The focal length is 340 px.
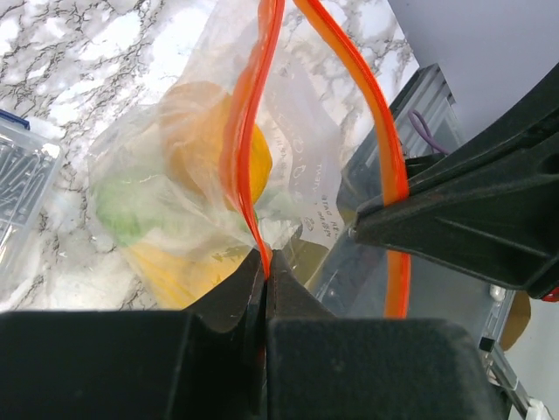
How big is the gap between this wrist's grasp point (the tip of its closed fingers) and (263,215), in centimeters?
27.2

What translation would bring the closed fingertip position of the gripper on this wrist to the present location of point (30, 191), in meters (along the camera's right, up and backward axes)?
(-0.199, 0.038, -0.127)

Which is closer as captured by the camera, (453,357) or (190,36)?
(453,357)

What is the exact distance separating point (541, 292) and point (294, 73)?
39.0 cm

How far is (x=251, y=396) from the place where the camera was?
2.90 inches

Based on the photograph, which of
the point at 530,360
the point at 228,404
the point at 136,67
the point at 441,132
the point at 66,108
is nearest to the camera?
the point at 228,404

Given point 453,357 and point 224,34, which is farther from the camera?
point 224,34

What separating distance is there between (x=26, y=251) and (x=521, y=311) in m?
2.675

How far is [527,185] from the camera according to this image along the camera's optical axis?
125 millimetres

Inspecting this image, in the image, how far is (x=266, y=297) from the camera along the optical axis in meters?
0.093

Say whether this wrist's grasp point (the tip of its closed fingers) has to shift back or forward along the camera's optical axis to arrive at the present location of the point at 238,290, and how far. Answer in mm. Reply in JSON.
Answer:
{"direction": "back", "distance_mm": 55}

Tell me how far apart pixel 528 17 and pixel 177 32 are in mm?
539

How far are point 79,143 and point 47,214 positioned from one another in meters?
0.069

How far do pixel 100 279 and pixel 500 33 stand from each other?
0.693 m

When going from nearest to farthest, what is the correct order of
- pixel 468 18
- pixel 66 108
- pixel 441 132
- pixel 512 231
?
pixel 512 231 < pixel 66 108 < pixel 468 18 < pixel 441 132

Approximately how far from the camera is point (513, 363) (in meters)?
2.097

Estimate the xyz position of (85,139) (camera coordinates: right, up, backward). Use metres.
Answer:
(-0.179, 0.068, -0.309)

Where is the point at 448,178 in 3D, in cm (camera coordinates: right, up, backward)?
(7.2, 1.5, -14.8)

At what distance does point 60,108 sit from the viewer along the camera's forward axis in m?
0.299

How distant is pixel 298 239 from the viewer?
45.0cm

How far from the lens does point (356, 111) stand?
1.732 ft

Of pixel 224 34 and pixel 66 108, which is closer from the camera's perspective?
pixel 66 108

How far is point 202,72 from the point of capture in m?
0.365

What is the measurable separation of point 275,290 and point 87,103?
1.005ft

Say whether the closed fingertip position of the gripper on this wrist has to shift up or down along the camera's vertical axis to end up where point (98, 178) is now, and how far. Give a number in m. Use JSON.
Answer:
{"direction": "up", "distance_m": 0.050}

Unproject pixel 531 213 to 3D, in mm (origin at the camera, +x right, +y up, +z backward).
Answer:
(104, 1, -141)

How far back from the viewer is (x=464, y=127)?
2.366ft
